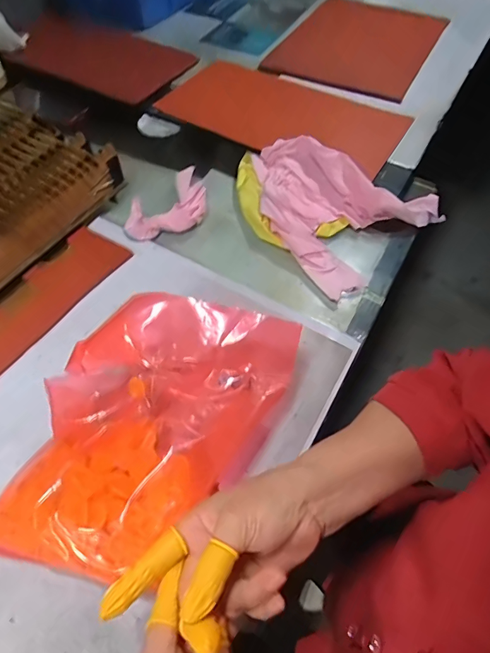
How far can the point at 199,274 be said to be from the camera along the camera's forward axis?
514 mm

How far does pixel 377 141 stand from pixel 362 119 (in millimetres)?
59

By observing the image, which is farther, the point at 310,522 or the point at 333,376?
the point at 333,376

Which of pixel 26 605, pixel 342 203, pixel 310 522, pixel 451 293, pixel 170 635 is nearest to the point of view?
pixel 170 635

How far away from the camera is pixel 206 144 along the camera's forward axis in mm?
663

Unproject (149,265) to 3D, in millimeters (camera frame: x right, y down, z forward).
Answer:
(-127, -81, 521)

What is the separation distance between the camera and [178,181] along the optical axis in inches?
23.97

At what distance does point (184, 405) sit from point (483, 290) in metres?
1.593

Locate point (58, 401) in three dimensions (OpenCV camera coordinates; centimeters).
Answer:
(-15.3, 6.2, 32.2)

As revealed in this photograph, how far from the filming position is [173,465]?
1.213 ft

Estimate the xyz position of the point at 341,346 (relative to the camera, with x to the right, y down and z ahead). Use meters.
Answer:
(0.113, 0.023, 0.458)

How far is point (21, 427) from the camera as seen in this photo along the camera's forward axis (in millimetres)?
402

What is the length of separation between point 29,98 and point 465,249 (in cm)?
144.2

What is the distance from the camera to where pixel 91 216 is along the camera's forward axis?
581 millimetres

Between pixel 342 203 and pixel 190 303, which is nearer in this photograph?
pixel 190 303

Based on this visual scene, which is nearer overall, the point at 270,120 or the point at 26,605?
the point at 26,605

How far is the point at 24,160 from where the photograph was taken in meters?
0.687

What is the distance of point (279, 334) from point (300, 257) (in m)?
0.187

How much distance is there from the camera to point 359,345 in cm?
45.6

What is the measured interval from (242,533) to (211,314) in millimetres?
205

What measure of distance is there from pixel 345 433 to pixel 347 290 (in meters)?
0.235

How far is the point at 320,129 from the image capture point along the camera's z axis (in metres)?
0.814

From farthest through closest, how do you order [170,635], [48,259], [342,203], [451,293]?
[451,293] > [342,203] > [48,259] > [170,635]
